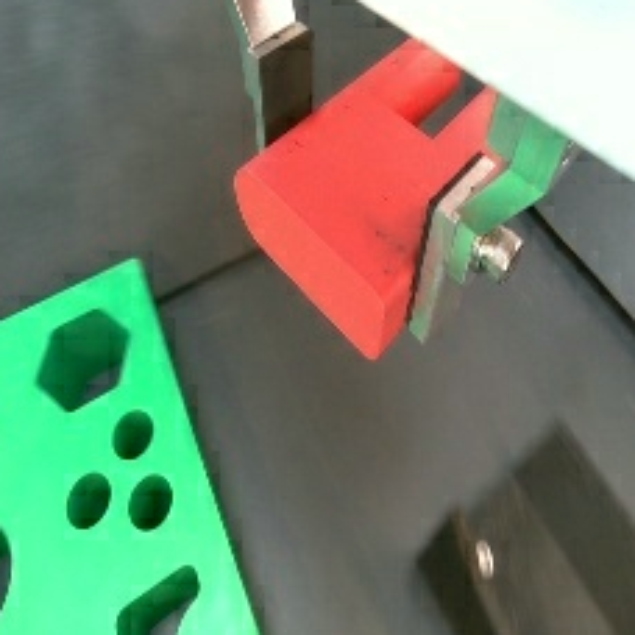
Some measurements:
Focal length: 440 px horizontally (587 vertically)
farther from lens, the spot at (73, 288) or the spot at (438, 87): the spot at (73, 288)
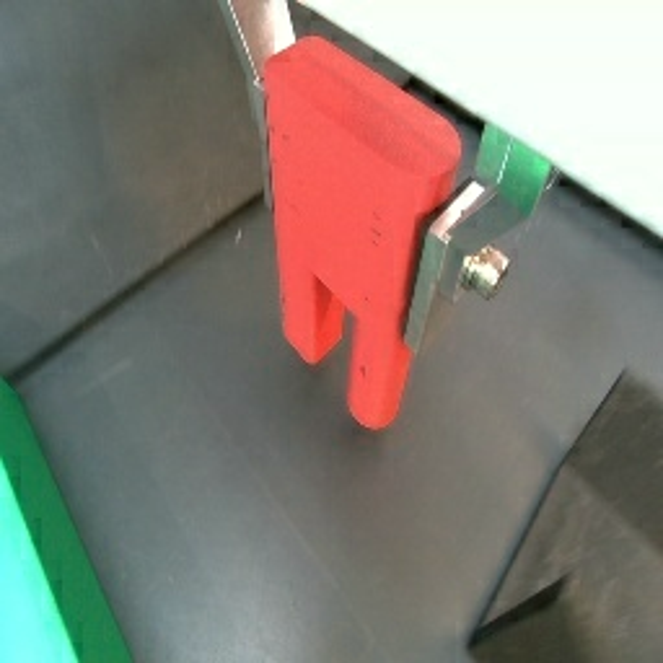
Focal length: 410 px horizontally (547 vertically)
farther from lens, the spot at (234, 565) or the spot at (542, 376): the spot at (542, 376)
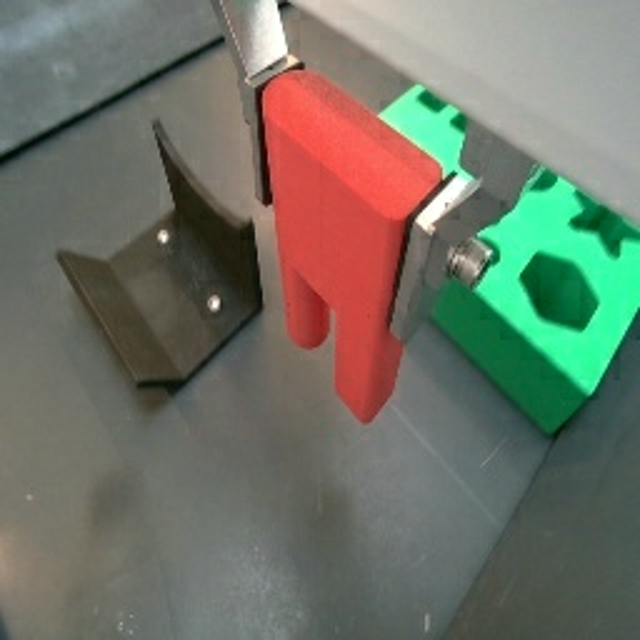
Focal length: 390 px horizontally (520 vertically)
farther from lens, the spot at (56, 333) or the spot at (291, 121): the spot at (56, 333)
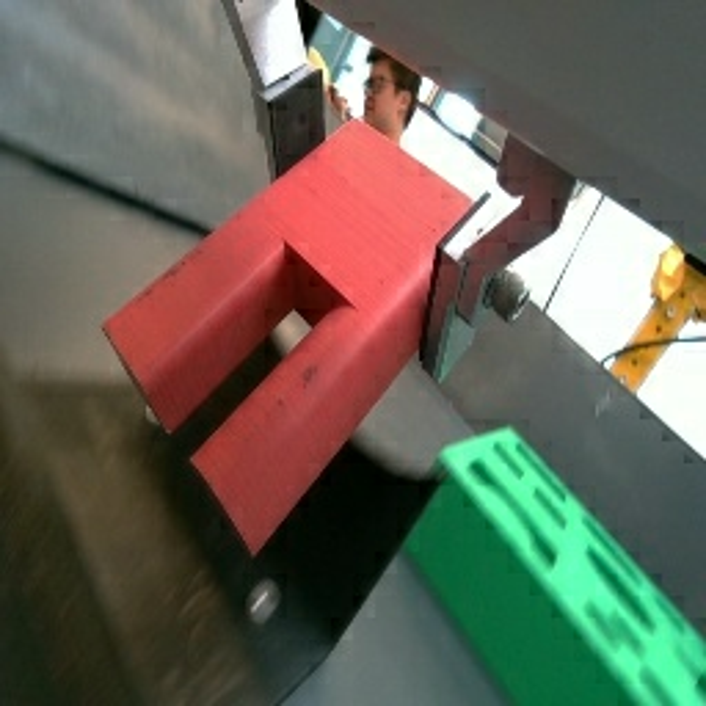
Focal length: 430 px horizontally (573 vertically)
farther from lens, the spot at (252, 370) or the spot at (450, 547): the spot at (450, 547)
